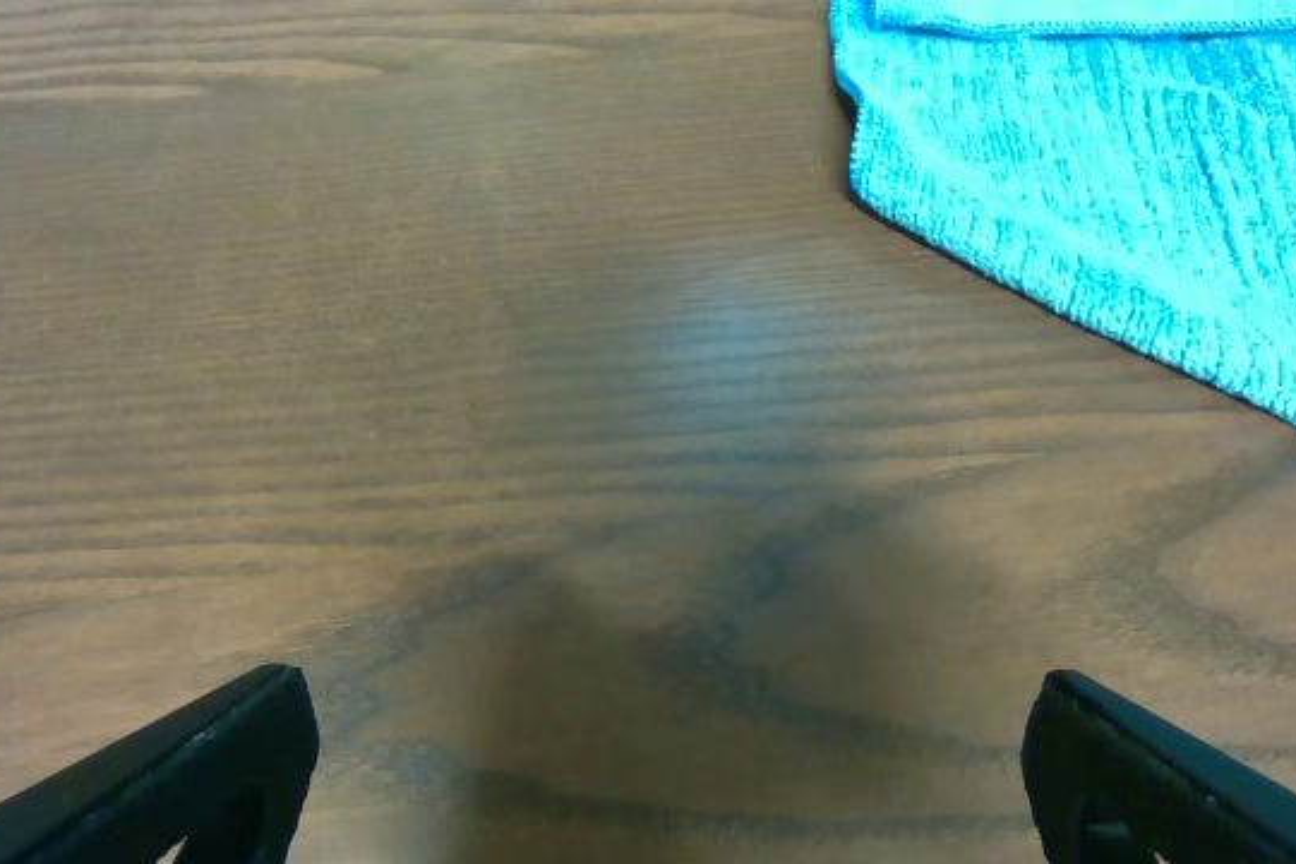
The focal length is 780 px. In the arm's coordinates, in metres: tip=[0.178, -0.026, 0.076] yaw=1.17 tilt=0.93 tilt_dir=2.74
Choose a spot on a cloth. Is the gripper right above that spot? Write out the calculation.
Cloth: at (1155, 154)
Going straight down, the gripper lands at: (655, 764)
Error right in the picture ≈ 0.165 m
Error up in the picture ≈ 0.189 m
Picture right, in the arm's axes = (cos(yaw), sin(yaw)) = (cos(1.17), sin(1.17)) = (0.390, 0.921)
Picture up, in the arm's axes = (-sin(yaw), cos(yaw)) = (-0.921, 0.390)
Move = error right × picture right + error up × picture up = 0.165 × (0.390, 0.921) + 0.189 × (-0.921, 0.390) = (-0.110, 0.226) m
Goal = tip + move = (0.178, -0.026) + (-0.110, 0.226) = (0.068, 0.200) m
Length of the move = √((-0.110)² + 0.226²) = 0.251 m
Lined up (within 0.02 m)? 0.251 ≥ 0.02, so no
